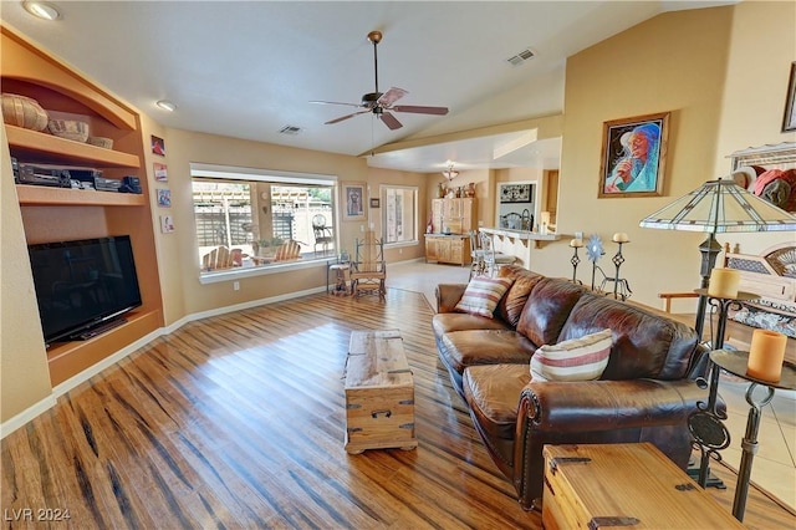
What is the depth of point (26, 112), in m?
2.502
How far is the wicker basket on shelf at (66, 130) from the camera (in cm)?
295.2
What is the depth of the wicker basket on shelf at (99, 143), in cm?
336.0
